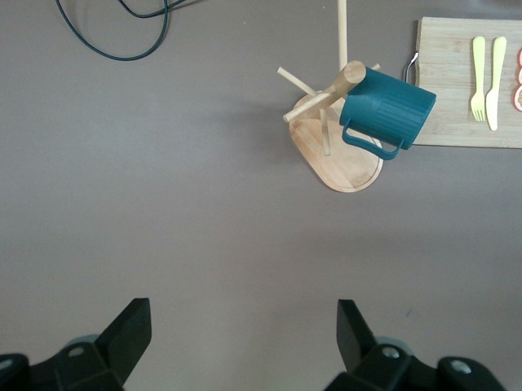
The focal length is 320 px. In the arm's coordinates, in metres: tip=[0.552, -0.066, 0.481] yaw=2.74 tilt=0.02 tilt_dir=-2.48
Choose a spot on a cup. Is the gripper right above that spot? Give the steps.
Cup: at (387, 110)
Where the gripper would land: (257, 212)
Offset right in the image ≈ 0.163 m
Offset up in the image ≈ 0.150 m
Image right, in the arm's axes = (cos(yaw), sin(yaw)) = (cos(2.74), sin(2.74)) = (-0.920, 0.391)
Image up, in the arm's axes = (-sin(yaw), cos(yaw)) = (-0.391, -0.920)
Move = offset right * image right + offset up * image up = 0.163 * (-0.920, 0.391) + 0.150 * (-0.391, -0.920) = (-0.209, -0.074) m
Goal = tip + move = (0.552, -0.066) + (-0.209, -0.074) = (0.343, -0.140) m
Length of the move = sqrt((-0.209)^2 + (-0.074)^2) = 0.222 m
Lined up (within 0.02 m)? 0.222 >= 0.02, so no
